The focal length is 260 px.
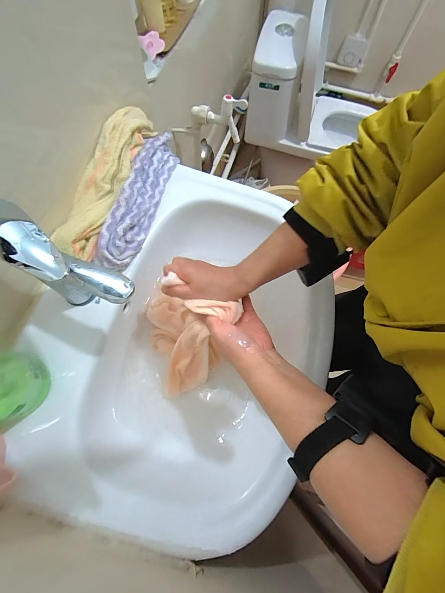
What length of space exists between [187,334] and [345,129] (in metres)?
1.337

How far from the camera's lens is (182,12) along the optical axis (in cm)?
62.9

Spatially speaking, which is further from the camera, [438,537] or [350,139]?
[350,139]

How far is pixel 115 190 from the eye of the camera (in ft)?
1.391

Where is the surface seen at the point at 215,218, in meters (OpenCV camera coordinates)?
(-0.013, -0.151, 0.511)

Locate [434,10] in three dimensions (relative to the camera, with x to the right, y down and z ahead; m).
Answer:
(0.856, -1.157, 1.064)

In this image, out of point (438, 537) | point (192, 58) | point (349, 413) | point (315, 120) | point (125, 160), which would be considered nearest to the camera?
point (438, 537)

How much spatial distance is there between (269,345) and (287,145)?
43.59 inches

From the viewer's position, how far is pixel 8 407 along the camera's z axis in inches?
13.55

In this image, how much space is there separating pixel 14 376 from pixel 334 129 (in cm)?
147.8

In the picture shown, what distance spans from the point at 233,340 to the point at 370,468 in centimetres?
17.4

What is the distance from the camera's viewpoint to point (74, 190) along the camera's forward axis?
422mm

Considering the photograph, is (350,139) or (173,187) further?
(350,139)

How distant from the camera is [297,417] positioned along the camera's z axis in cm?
25.2

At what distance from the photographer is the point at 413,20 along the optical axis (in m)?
1.086

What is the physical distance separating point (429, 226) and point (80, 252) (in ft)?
1.366

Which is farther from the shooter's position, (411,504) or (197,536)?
(197,536)

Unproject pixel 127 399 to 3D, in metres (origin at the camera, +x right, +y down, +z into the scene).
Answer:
(-0.164, 0.177, 0.454)

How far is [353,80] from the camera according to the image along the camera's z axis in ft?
4.386

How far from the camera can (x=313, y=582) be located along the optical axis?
14.45 inches

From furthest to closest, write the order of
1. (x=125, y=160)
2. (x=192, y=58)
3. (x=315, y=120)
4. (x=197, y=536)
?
(x=315, y=120) > (x=192, y=58) > (x=125, y=160) > (x=197, y=536)

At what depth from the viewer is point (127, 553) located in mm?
315

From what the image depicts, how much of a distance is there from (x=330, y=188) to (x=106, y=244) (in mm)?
309
